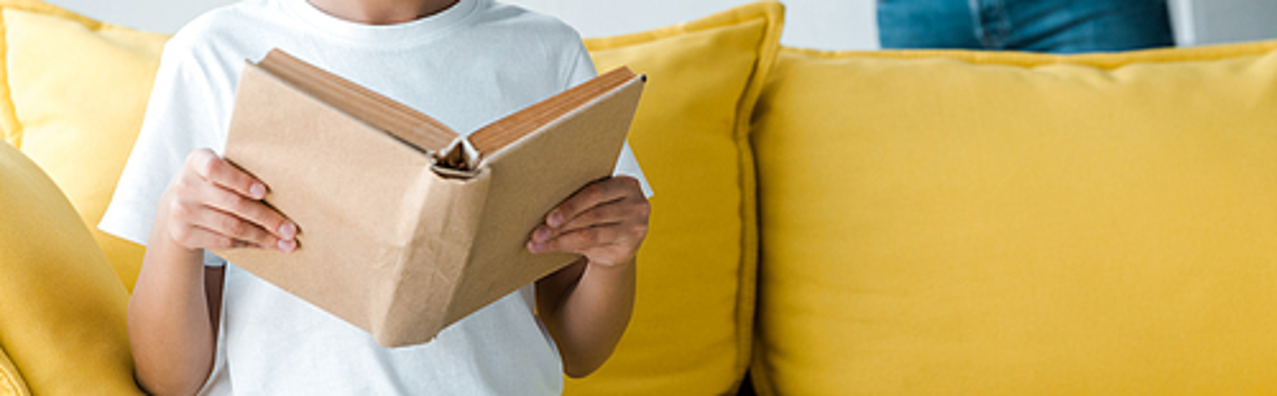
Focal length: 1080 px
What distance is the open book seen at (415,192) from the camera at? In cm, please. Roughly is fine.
70 cm

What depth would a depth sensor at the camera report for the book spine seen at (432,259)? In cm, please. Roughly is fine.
75 cm

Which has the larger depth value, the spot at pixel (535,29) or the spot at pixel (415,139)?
The spot at pixel (535,29)

